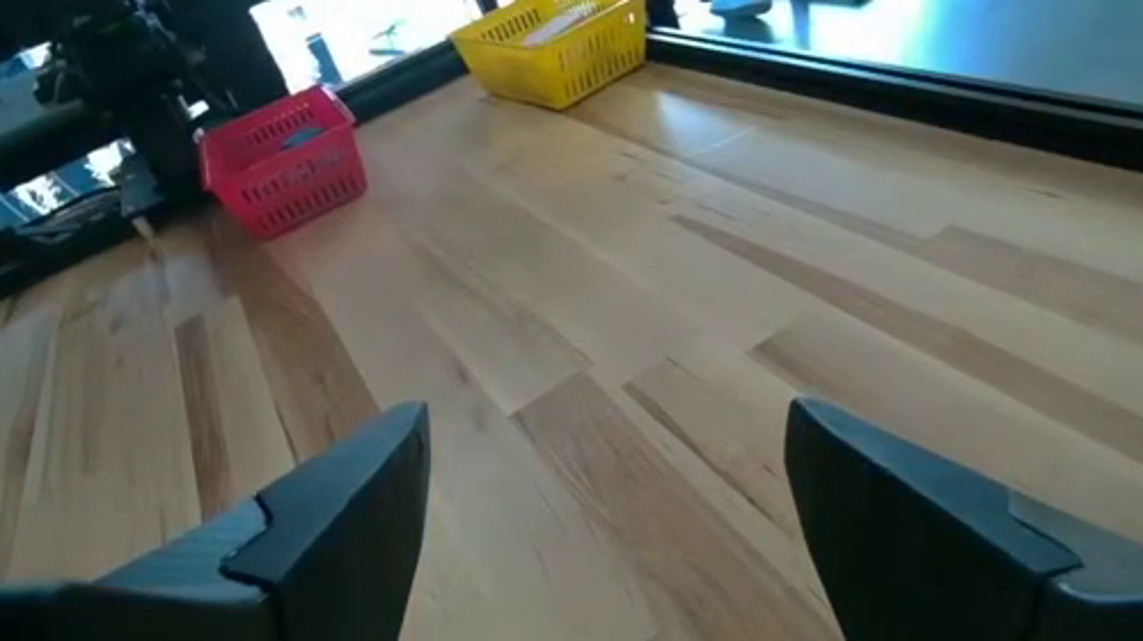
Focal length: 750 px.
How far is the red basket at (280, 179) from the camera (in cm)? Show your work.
True size ≈ 10.2 cm
Edge pixels: (215, 196), (351, 135)
Size in pixels = √((351 − 215)² + (196 − 135)²) = 149 px
Distance from the camera = focal length × true size ÷ size in pixels = 750 × 10.2 ÷ 149 = 51.3 cm
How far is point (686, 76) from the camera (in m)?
0.555
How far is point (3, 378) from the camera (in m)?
0.494
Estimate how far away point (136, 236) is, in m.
0.641
